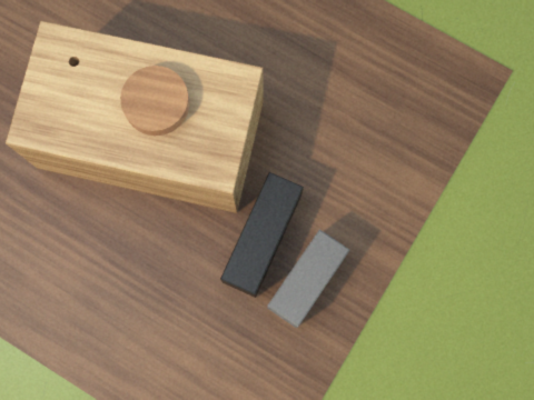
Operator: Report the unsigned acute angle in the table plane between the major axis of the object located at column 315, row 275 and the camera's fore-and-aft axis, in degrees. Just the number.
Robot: 33
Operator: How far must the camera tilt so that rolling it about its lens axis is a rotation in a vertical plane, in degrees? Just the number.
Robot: 80
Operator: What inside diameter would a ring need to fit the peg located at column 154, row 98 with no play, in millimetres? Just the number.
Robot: 38
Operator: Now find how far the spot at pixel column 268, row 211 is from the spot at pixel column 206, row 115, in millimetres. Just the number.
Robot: 71
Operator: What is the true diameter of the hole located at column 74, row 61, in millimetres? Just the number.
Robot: 6
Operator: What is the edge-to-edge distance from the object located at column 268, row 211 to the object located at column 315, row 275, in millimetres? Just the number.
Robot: 9
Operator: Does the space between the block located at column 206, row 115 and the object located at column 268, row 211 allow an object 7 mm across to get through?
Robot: Yes.
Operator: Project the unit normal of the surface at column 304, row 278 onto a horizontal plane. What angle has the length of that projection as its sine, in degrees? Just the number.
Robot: 0
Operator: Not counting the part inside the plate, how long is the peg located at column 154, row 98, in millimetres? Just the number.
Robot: 11
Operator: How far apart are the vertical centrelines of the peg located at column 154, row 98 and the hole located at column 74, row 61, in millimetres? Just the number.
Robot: 55
